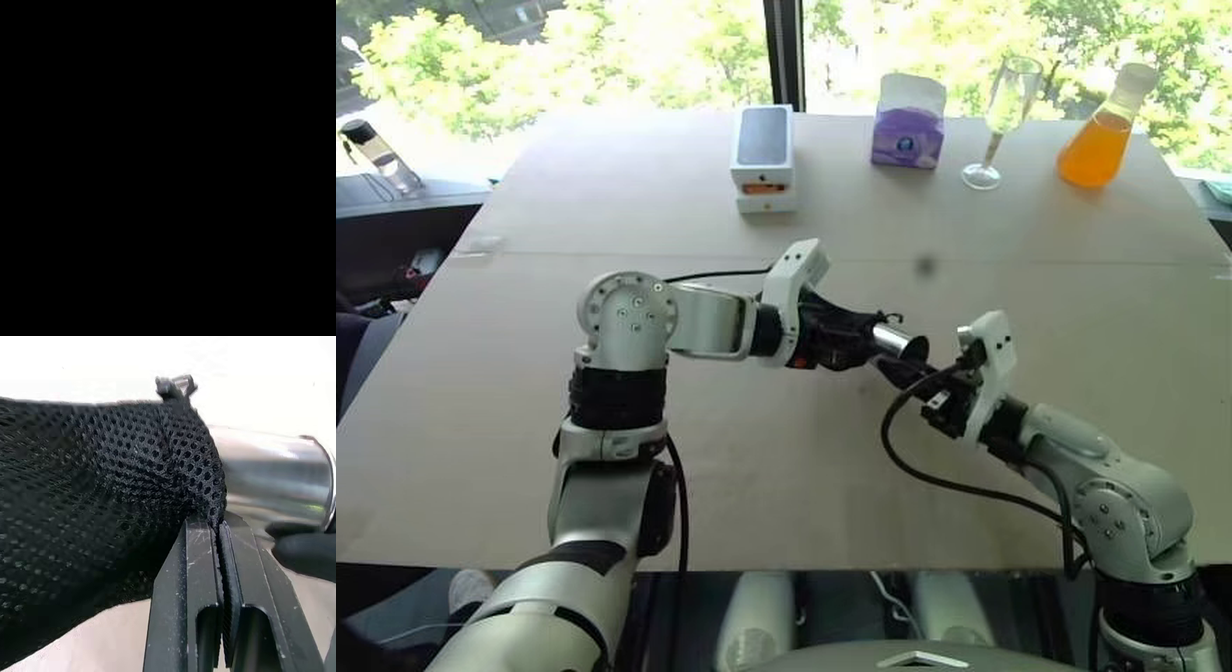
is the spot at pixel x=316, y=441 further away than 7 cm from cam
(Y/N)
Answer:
Y
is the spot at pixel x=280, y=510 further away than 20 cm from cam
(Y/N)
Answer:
N
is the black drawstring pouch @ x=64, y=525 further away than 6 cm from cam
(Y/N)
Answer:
Y
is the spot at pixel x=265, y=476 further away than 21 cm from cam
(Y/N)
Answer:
N
